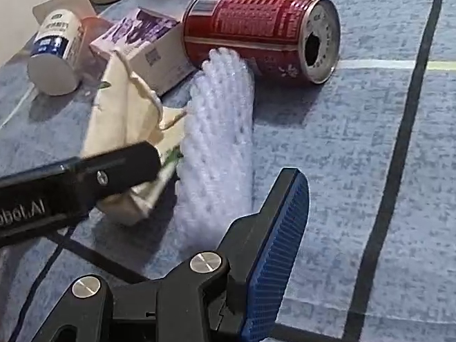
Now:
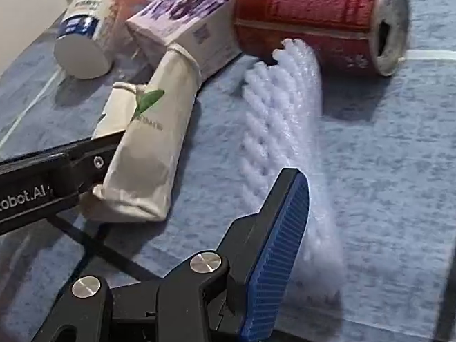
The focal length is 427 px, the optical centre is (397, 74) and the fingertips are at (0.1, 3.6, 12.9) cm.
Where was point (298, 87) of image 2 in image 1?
[234, 94]
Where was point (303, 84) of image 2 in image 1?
[239, 92]
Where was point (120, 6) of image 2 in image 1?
[86, 28]
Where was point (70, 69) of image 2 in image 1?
[42, 86]
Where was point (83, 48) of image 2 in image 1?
[55, 66]
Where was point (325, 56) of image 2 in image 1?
[261, 67]
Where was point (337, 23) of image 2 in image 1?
[270, 37]
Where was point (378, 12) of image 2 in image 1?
[306, 26]
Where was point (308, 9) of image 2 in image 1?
[245, 25]
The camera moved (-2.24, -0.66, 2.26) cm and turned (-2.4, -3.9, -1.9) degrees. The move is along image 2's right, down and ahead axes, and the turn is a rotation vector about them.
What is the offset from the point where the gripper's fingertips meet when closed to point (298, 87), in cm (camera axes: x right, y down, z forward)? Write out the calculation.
Match in image 1: (234, 94)
Lens distortion: too large to triangulate
Depth ≈ 17.3 cm
Right of the camera = (x - centre x) · depth / focal length = (298 - 397) · 17.3 / 427 = -4.0 cm
Down from the camera = (y - centre y) · depth / focal length = (87 - 74) · 17.3 / 427 = 0.5 cm
Offset = (right, down, depth) - fingertips = (-4.0, 0.5, 17.3) - (0.1, 3.6, 12.9) = (-4.1, -3.1, 4.4) cm
Between the fingers? no
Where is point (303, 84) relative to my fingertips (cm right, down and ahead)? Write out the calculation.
Match in image 1: (239, 92)
Lens distortion: too large to triangulate
Depth ≈ 17.5 cm
Right of the camera = (x - centre x) · depth / focal length = (303 - 397) · 17.5 / 427 = -3.9 cm
Down from the camera = (y - centre y) · depth / focal length = (84 - 74) · 17.5 / 427 = 0.4 cm
Offset = (right, down, depth) - fingertips = (-3.9, 0.4, 17.5) - (0.1, 3.6, 12.9) = (-4.0, -3.2, 4.6) cm
Between the fingers? no
